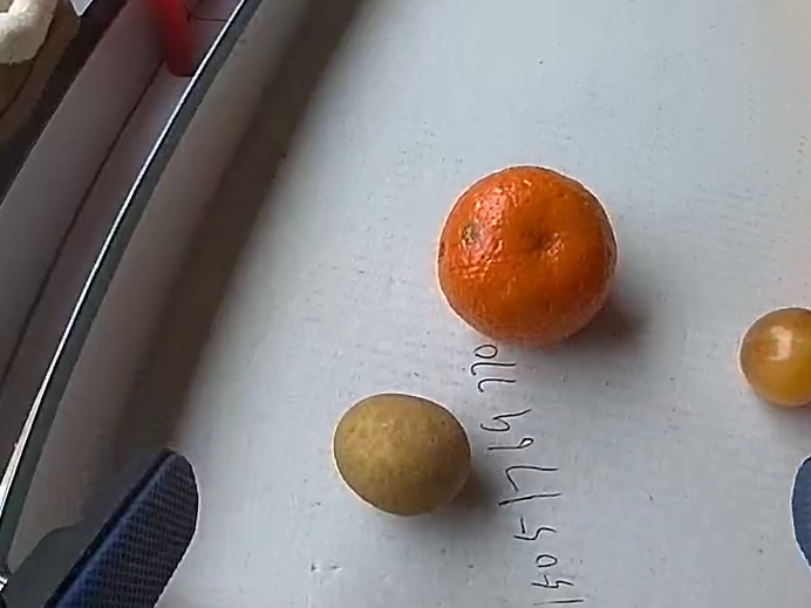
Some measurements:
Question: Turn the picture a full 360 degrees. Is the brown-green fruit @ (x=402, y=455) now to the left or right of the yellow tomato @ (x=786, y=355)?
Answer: left

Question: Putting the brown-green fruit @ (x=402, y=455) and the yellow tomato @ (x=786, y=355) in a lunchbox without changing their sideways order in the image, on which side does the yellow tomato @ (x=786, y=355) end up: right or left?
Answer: right

